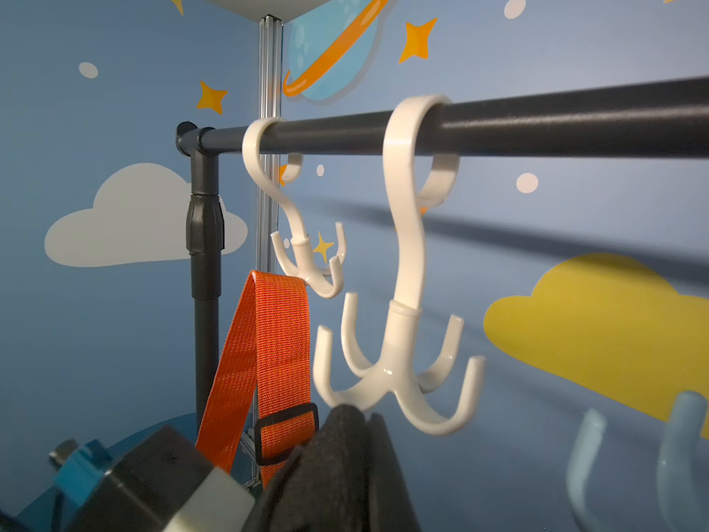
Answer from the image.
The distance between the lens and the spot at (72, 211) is 49 centimeters.
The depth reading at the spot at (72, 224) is 49 centimeters.
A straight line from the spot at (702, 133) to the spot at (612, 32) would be 31 centimeters long.
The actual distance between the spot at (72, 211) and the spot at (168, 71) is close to 26 centimeters.
